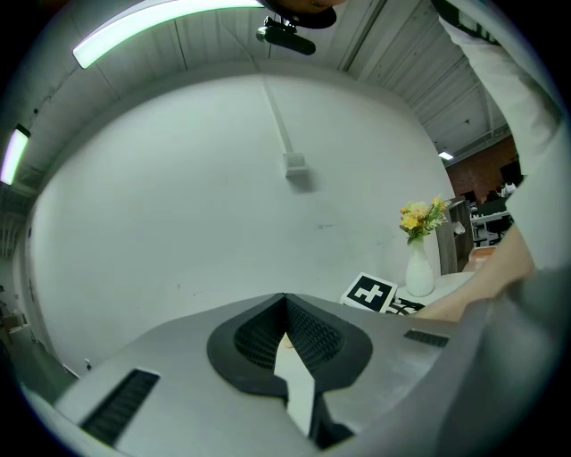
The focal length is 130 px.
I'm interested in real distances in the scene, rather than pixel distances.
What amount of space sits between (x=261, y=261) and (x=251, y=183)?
0.907ft

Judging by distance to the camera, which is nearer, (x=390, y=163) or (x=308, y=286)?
(x=308, y=286)

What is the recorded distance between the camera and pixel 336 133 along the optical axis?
1.926 feet

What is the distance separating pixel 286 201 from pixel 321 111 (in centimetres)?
60.4

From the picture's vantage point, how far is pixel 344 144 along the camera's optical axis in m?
0.584

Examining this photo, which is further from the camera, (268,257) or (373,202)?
(373,202)

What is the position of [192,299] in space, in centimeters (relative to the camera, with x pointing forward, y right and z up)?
(37.0, -31.6, -24.0)

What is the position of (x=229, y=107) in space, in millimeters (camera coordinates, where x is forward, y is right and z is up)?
(500, -275, 593)

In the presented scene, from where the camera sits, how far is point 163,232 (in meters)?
0.381

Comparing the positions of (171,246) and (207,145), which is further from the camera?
(207,145)

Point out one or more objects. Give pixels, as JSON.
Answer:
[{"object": "white vase", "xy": [418, 273]}]

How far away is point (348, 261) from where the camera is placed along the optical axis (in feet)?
1.611

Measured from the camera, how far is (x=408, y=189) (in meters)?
0.644

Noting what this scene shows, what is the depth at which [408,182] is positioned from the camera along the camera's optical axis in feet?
2.153

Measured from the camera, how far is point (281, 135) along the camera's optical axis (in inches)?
20.40

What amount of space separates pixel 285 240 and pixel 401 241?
2.011 feet

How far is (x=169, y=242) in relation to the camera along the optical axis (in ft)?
1.251
